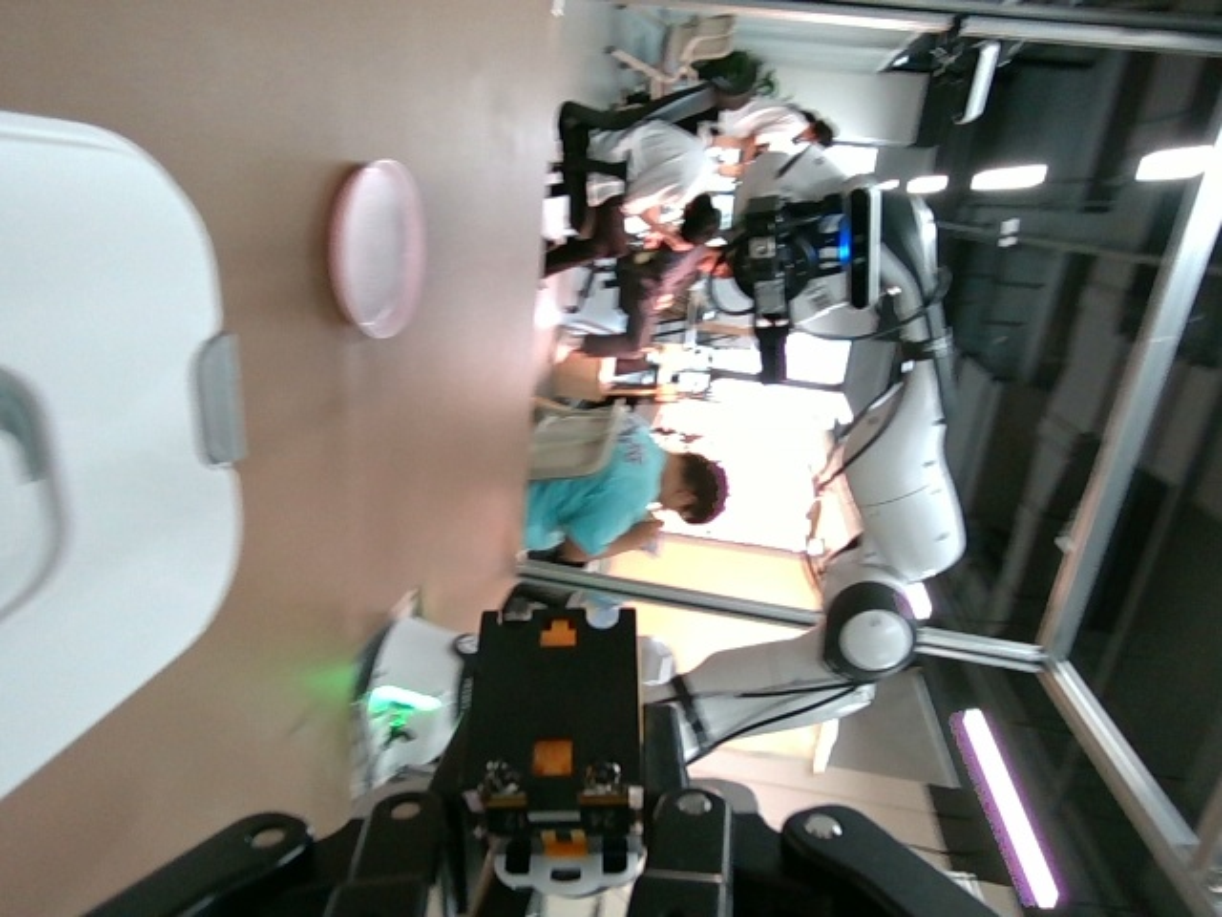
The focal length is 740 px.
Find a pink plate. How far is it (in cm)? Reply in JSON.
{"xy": [375, 220], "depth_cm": 75.5}
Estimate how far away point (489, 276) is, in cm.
114.6
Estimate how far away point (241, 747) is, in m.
0.669
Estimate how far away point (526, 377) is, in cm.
142.4
